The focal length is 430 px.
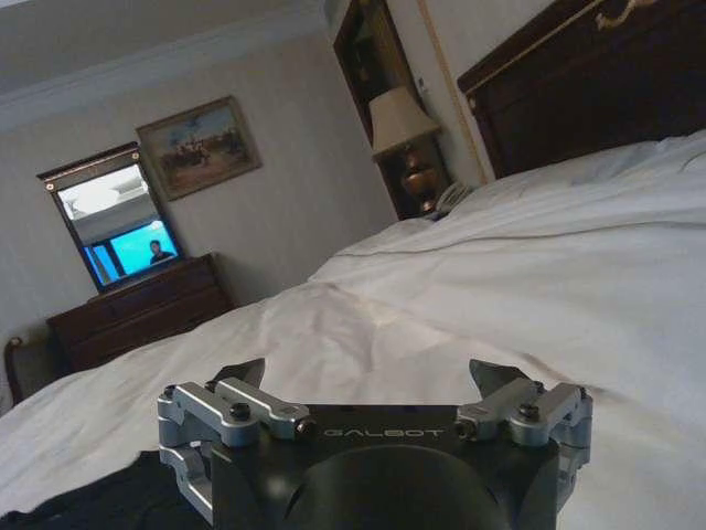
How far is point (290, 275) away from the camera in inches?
144.94

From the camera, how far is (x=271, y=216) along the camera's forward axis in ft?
11.896

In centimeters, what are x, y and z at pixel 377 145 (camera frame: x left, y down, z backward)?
(-17.0, -69.9, -245.8)

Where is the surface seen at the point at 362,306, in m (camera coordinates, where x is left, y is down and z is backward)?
(-0.035, 0.092, -1.046)

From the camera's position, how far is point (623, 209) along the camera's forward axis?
0.466 m

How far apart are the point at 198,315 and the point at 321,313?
91.43 inches

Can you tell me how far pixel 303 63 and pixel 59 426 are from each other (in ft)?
11.181

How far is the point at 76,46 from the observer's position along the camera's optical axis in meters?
2.894

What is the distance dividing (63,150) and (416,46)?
2707 millimetres

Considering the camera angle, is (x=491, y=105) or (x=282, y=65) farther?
(x=282, y=65)

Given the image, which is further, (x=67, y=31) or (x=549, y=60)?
(x=67, y=31)

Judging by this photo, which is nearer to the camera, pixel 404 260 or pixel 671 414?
pixel 671 414

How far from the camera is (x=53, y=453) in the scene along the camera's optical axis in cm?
75.4

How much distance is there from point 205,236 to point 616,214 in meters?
3.388

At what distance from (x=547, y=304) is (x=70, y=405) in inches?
44.14

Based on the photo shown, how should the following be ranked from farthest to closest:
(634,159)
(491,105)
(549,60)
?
1. (491,105)
2. (549,60)
3. (634,159)

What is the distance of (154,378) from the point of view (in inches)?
40.90

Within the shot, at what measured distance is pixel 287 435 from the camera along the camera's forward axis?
0.124m

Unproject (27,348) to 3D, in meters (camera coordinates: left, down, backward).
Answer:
(2.054, 0.514, -2.742)

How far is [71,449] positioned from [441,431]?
2.731 feet

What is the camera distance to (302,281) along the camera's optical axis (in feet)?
12.135

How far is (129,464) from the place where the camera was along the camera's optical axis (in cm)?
59.1

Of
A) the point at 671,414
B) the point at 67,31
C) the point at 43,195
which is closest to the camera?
the point at 671,414
